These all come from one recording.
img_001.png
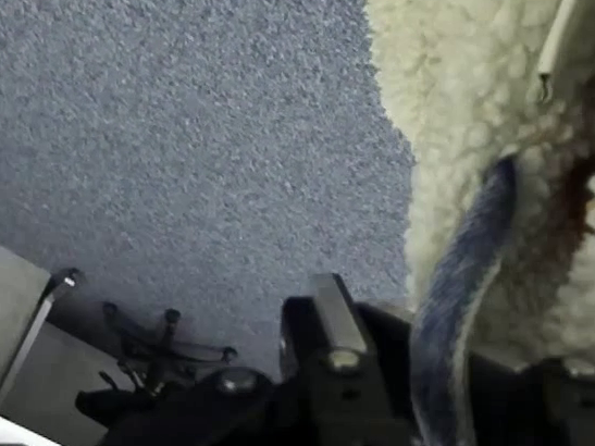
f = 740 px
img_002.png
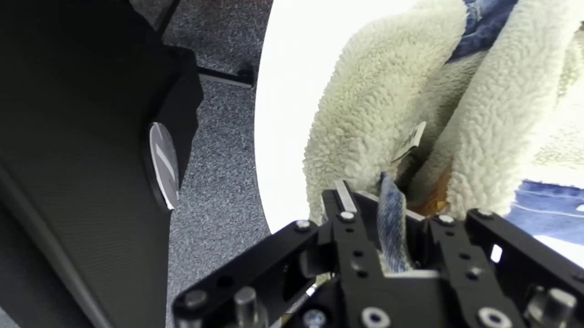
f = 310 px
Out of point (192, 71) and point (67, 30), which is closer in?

point (67, 30)

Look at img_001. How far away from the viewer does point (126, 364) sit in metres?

3.50 m

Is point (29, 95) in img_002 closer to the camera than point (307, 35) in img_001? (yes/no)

yes

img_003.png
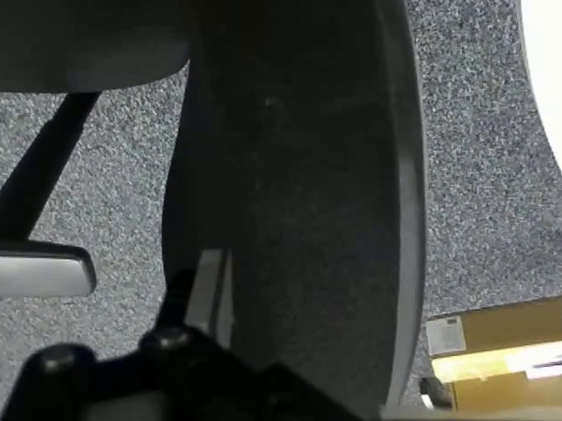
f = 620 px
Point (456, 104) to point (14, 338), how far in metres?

1.68 m

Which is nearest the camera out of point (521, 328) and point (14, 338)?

point (521, 328)

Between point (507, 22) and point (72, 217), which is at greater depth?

point (72, 217)

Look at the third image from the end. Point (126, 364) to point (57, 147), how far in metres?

1.41 m

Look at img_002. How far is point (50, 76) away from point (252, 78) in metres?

0.86 m

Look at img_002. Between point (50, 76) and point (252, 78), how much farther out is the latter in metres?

0.83 m

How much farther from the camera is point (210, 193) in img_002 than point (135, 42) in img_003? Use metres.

0.70 m

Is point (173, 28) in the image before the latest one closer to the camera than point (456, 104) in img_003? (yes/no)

yes

